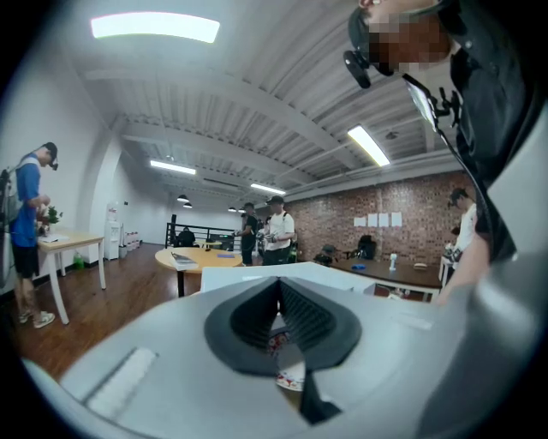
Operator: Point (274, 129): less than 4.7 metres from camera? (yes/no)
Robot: yes
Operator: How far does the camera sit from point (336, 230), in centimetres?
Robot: 339.1 centimetres
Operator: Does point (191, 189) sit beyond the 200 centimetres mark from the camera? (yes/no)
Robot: yes
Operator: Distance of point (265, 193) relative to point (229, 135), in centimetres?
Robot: 294.0 centimetres
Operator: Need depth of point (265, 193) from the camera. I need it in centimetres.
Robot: 516.2 centimetres
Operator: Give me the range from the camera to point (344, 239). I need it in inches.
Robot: 123.7 inches
